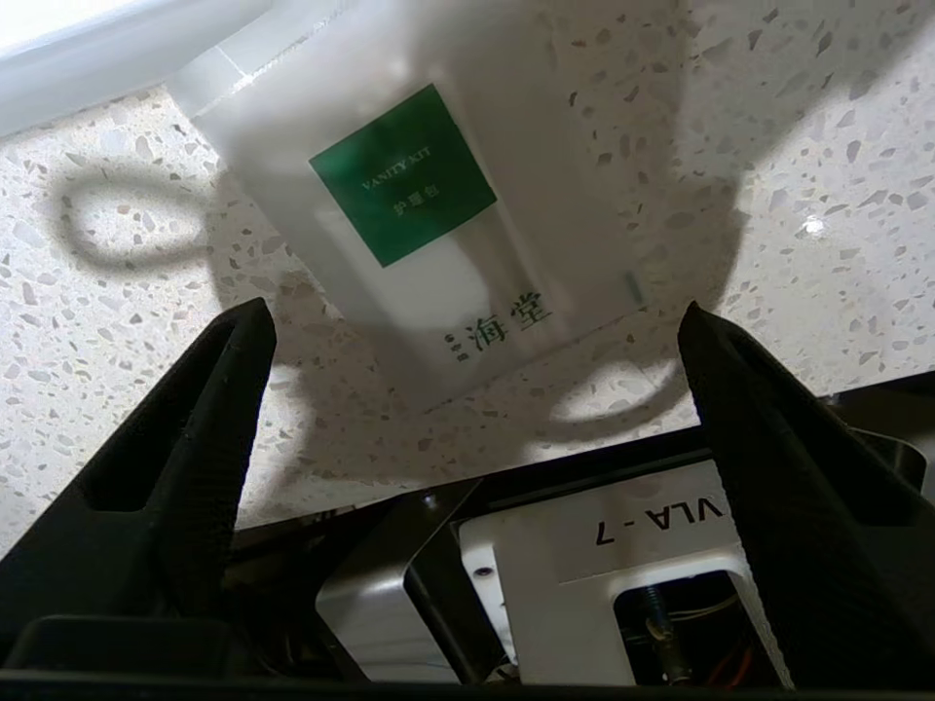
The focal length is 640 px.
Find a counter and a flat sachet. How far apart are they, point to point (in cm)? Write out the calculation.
Counter: pixel (825, 195), depth ≈ 14.2 cm
Flat sachet: pixel (428, 224), depth ≈ 14.1 cm
Gap across the image ≈ 9.0 cm
Depth gap = 14.2 - 14.1 = 0.1 cm
Distance = √(gap across the image² + depth gap²) = √(9.0² + 0.1²) = 9.0 cm
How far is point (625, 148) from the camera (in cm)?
13.3
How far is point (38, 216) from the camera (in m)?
0.137
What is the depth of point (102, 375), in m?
0.164
